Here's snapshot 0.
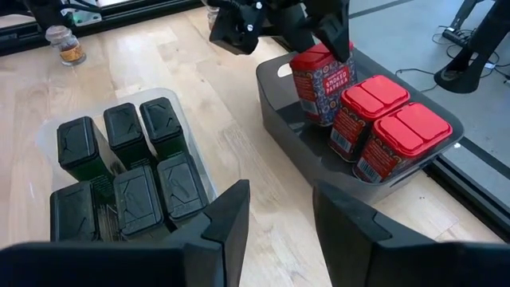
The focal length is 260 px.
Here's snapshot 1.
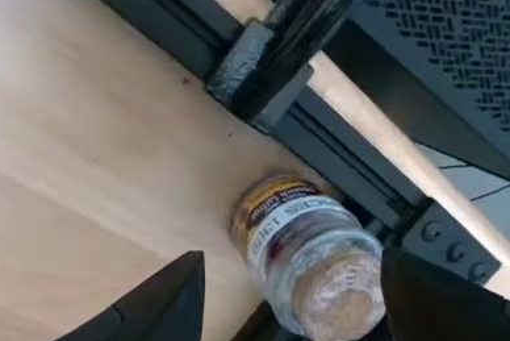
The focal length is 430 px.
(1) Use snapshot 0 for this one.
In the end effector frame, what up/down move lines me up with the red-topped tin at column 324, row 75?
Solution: The TCP, moving up or down in the tool frame to center on the red-topped tin at column 324, row 75, needs to go 2.8 centimetres up.
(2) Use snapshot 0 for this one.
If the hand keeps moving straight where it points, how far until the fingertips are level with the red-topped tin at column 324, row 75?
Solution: Along where the gripper points, the separation between its tips and the red-topped tin at column 324, row 75 is 18.2 centimetres.
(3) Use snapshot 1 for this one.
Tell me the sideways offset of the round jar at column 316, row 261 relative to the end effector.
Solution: Relative to the jaws, the side-to-side position of the round jar at column 316, row 261 is 1.0 centimetres right.
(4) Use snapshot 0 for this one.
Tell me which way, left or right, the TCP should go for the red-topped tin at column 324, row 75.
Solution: To reach the red-topped tin at column 324, row 75, the hand has to go right.
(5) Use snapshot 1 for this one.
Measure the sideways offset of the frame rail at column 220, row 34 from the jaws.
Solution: The sideways correction needed to align the end effector with the frame rail at column 220, row 34 is 1.9 centimetres left.
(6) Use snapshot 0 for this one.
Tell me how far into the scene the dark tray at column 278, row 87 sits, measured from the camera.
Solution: The camera is separated from the dark tray at column 278, row 87 by 36.0 centimetres.
